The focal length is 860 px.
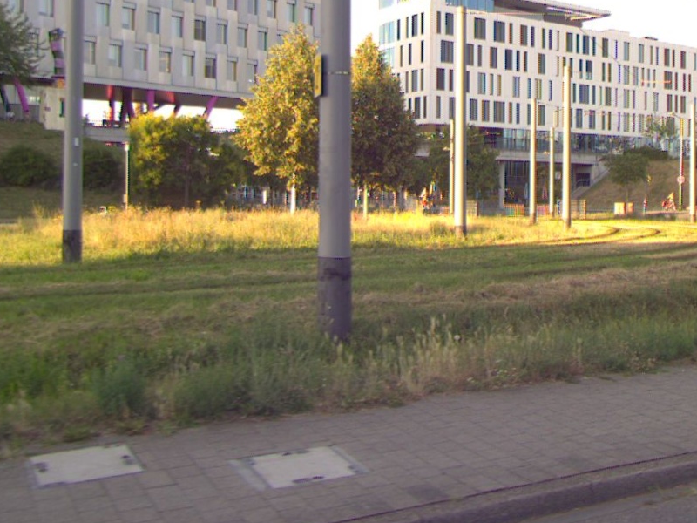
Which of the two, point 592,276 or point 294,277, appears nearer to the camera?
point 294,277

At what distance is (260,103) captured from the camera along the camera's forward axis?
140ft

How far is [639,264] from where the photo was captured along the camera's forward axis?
12833 mm

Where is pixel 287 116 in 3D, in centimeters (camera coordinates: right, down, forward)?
(-318, -747, 4570)

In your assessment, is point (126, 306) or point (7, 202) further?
point (7, 202)

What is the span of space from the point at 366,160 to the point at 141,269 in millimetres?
37504

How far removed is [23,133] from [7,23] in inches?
348

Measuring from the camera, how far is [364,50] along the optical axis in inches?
1936

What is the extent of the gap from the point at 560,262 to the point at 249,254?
524cm

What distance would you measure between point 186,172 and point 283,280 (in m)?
48.5

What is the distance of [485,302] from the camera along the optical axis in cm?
945

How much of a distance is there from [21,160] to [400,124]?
79.1 feet

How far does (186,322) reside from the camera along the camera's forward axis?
8.23 m

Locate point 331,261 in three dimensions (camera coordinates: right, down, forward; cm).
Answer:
(-15, -2, 838)

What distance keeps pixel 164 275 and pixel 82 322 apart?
359 cm

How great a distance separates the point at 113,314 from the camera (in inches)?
322

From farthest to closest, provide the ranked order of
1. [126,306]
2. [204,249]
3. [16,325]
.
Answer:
[204,249] > [126,306] > [16,325]

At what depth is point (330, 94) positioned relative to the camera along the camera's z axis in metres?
8.21

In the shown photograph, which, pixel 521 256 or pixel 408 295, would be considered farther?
pixel 521 256

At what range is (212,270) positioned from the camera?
12.0 meters

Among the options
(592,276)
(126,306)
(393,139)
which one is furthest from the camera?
(393,139)

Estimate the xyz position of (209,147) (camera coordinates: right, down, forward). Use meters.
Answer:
(-9.09, -7.34, 57.64)

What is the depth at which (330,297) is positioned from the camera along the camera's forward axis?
842cm
